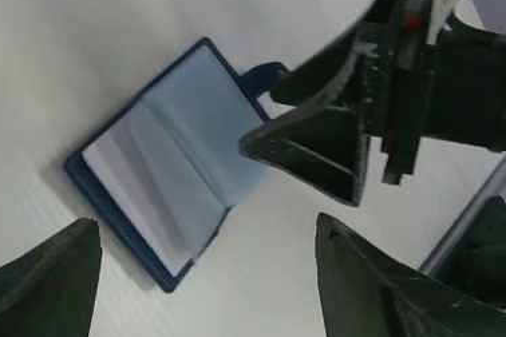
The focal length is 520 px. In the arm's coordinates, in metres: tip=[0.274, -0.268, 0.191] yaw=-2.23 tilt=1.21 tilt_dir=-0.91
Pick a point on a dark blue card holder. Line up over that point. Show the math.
Dark blue card holder: pixel (163, 171)
Spot straight below the gripper: (37, 265)
Offset right in the picture ~ 0.076 m
Offset up in the picture ~ 0.063 m
Picture right, in the arm's axes = (cos(yaw), sin(yaw)) = (cos(-2.23), sin(-2.23)) = (-0.612, -0.790)
Picture up, in the arm's axes = (-sin(yaw), cos(yaw)) = (0.790, -0.612)
Move = offset right * picture right + offset up * picture up = 0.076 * (-0.612, -0.790) + 0.063 * (0.790, -0.612) = (0.003, -0.099) m
New position = tip + move = (0.274, -0.268) + (0.003, -0.099) = (0.277, -0.367) m
Length of the move = sqrt(0.003**2 + (-0.099)**2) = 0.099 m
Already lined up (within 0.02 m)? 0.099 >= 0.02, so no
